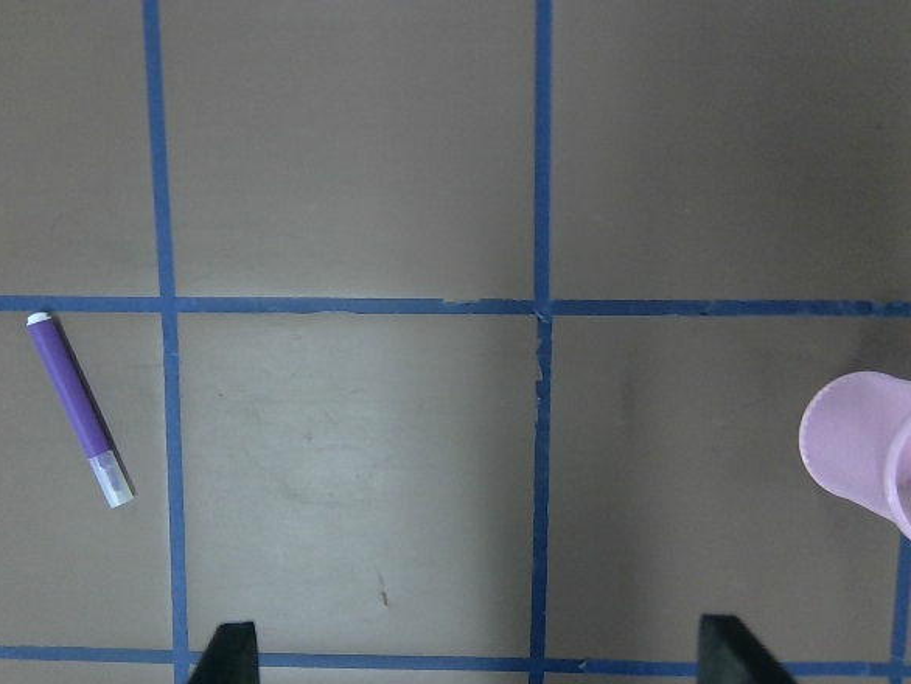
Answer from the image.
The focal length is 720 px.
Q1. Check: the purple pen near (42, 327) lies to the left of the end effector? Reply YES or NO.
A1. YES

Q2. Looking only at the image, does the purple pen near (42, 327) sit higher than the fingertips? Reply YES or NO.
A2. YES

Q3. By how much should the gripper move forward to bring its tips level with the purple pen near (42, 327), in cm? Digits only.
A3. 31

